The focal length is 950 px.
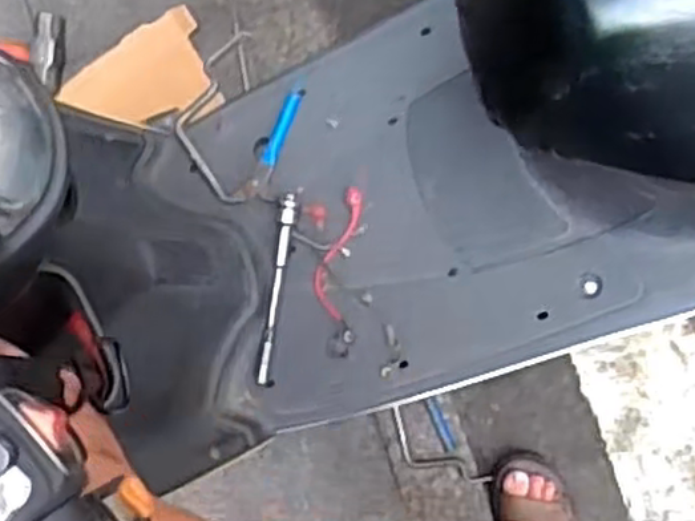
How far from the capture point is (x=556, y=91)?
0.64 m

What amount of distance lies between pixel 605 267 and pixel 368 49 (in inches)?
13.56

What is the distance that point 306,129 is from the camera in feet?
3.44

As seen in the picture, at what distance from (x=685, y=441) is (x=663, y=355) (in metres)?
0.11

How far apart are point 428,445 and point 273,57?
59.0 centimetres

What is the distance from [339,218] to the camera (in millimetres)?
1022

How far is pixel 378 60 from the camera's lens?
3.439 ft

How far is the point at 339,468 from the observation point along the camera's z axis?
1.30 metres

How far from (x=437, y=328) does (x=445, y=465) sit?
351mm

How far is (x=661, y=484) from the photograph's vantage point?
1.25 metres

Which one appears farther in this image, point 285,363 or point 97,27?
point 97,27

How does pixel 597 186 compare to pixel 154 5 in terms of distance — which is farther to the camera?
pixel 154 5

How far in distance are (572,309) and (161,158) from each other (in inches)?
18.72

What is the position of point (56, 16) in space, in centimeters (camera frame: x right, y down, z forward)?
(-43.2, -36.2, 139.1)

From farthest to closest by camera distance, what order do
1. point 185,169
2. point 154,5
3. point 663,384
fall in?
1. point 154,5
2. point 663,384
3. point 185,169

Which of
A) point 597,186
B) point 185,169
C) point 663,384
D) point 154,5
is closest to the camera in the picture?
point 597,186

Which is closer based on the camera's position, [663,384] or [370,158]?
[370,158]

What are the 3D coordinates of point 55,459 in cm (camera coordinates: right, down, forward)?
(-10.5, 7.1, 33.3)

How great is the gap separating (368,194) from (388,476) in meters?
0.46

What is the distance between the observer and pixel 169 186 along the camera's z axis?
3.485ft

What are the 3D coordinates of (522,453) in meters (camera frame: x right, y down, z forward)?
(0.227, 0.253, 1.257)

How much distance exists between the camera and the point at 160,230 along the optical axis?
2.891ft

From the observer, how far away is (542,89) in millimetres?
645
